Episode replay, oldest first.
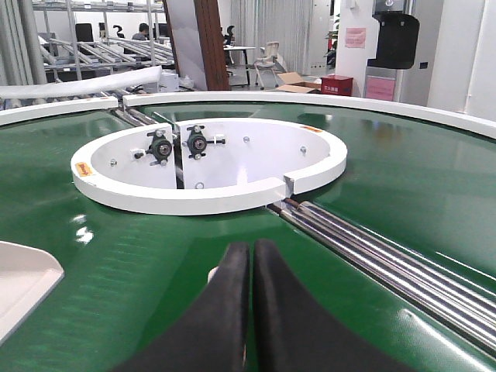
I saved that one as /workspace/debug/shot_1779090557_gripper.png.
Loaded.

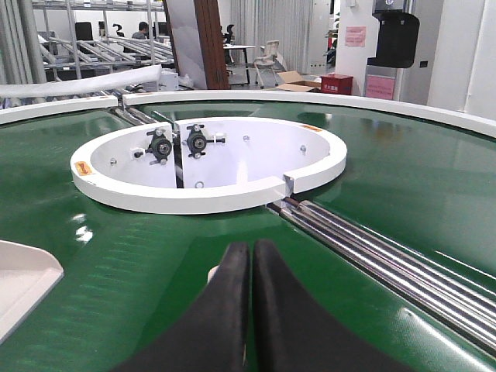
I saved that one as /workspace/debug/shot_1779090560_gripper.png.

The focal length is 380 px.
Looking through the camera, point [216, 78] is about 6.9 ft away.
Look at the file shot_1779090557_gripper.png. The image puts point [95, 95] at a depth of 6.3 ft.
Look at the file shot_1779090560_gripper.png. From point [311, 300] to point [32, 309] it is 1.5 ft.
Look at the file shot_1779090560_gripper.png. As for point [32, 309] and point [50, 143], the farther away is point [50, 143].
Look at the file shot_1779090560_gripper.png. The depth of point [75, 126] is 4.1 ft.
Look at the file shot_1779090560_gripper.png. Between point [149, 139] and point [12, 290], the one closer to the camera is point [12, 290].
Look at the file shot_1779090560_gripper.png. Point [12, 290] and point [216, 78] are 5.8 ft apart.
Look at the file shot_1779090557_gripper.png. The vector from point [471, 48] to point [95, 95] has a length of 9.7 ft.
